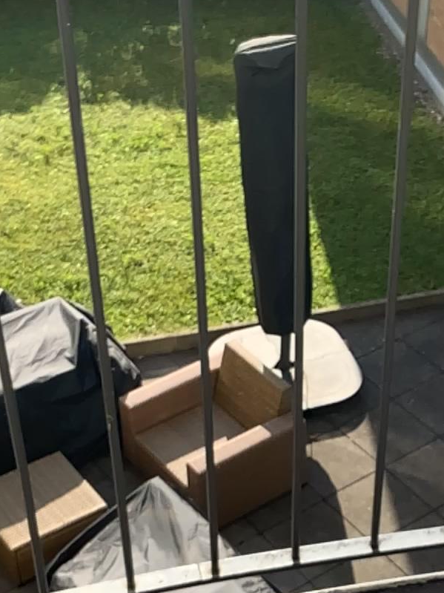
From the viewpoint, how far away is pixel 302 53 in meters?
1.46

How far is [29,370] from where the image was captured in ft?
5.00

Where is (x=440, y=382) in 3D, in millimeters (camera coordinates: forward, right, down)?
(1686, 313, 122)

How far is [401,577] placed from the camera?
1.81 m

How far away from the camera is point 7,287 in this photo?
162cm

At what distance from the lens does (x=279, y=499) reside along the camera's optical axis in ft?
5.79

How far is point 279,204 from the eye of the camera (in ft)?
4.82

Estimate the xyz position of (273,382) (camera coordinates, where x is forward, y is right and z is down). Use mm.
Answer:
(1617, 70, 116)

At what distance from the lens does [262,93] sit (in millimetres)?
1390

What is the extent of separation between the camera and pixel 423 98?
1.41 m

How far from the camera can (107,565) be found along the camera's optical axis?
1777mm
